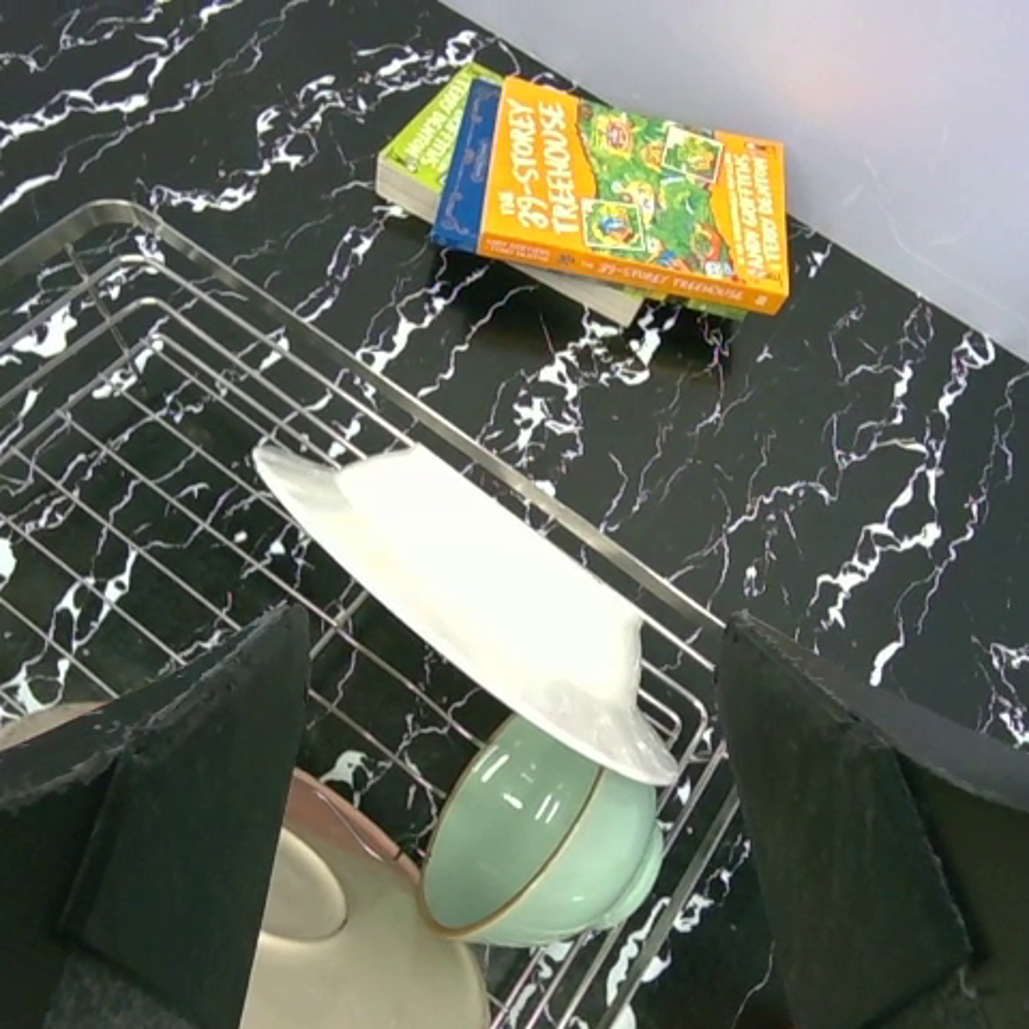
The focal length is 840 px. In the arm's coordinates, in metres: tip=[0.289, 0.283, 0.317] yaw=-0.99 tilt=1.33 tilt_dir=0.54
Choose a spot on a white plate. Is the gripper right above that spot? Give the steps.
White plate: at (528, 622)
Where the gripper would land: (425, 830)
Error right in the picture ≈ 0.023 m
Error up in the picture ≈ 0.042 m
Picture right, in the arm's axes = (cos(yaw), sin(yaw)) = (cos(-0.99), sin(-0.99)) = (0.549, -0.836)
Picture up, in the arm's axes = (-sin(yaw), cos(yaw)) = (0.836, 0.549)
Move = error right × picture right + error up × picture up = 0.023 × (0.549, -0.836) + 0.042 × (0.836, 0.549) = (0.048, 0.004) m
New position = tip + move = (0.289, 0.283) + (0.048, 0.004) = (0.337, 0.287) m
Length of the move = √(0.048² + 0.004²) = 0.048 m
Lined up (within 0.02 m)? 0.048 ≥ 0.02, so no
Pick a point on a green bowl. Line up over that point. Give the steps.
Green bowl: at (579, 869)
Where the gripper would land: (425, 830)
Error right in the picture ≈ 0.052 m
Error up in the picture ≈ -0.027 m
Picture right, in the arm's axes = (cos(yaw), sin(yaw)) = (cos(-0.99), sin(-0.99)) = (0.549, -0.836)
Picture up, in the arm's axes = (-sin(yaw), cos(yaw)) = (0.836, 0.549)
Move = error right × picture right + error up × picture up = 0.052 × (0.549, -0.836) + (-0.027) × (0.836, 0.549) = (0.006, -0.058) m
New position = tip + move = (0.289, 0.283) + (0.006, -0.058) = (0.295, 0.225) m
Length of the move = √(0.006² + (-0.058)²) = 0.058 m
Already lined up (within 0.02 m)? 0.058 ≥ 0.02, so no
